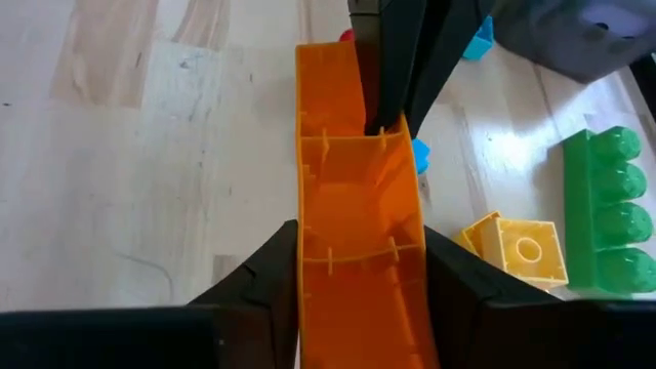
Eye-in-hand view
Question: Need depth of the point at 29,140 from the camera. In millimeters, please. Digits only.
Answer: 163

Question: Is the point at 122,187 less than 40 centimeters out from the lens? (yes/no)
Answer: yes

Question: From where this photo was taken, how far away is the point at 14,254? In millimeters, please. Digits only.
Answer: 147

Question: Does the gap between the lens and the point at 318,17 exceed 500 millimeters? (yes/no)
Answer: no

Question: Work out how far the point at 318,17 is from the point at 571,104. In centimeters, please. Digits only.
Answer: 24.1

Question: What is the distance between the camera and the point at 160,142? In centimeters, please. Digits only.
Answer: 18.2

